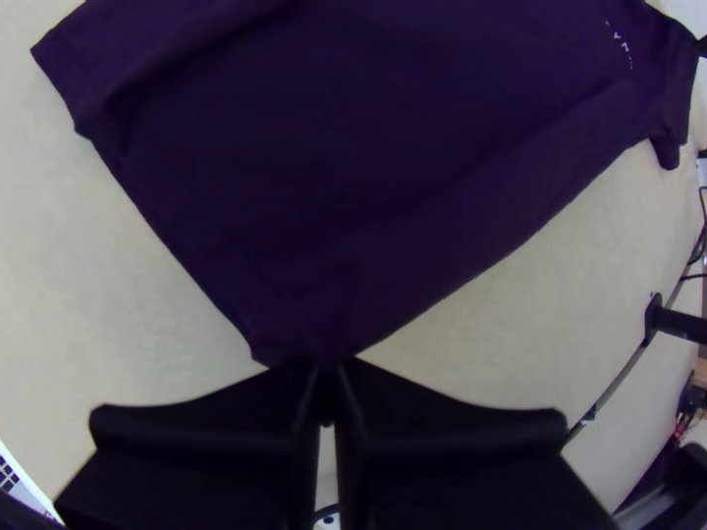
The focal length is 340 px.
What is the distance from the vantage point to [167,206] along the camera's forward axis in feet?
0.50

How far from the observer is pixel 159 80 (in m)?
0.14

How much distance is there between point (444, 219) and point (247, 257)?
4.16 inches

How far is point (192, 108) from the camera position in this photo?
0.485 ft

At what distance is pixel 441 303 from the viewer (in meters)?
0.20

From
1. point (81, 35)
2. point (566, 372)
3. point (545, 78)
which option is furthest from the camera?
point (566, 372)

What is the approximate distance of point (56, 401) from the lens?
141 mm

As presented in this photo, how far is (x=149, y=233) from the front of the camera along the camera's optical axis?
0.15m

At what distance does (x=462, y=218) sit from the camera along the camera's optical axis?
0.595 ft

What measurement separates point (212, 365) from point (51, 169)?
152mm

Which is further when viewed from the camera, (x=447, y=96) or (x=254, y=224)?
(x=447, y=96)

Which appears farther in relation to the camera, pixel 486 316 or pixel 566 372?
pixel 566 372

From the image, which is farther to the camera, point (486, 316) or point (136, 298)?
point (486, 316)

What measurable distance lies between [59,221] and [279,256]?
132mm

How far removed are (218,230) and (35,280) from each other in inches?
4.88

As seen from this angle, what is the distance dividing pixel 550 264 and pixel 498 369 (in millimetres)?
85

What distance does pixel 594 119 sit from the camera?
0.666ft

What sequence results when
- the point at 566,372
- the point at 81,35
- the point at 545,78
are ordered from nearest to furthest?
the point at 81,35 < the point at 545,78 < the point at 566,372

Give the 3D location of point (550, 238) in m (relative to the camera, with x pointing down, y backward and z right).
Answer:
(-0.019, -0.218, 0.145)

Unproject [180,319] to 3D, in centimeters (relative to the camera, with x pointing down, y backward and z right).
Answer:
(2.9, -16.0, -9.1)

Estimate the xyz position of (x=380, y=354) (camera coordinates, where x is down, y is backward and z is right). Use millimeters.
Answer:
(52, -191, 16)

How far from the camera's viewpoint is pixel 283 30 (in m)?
0.15

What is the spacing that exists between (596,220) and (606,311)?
86 mm
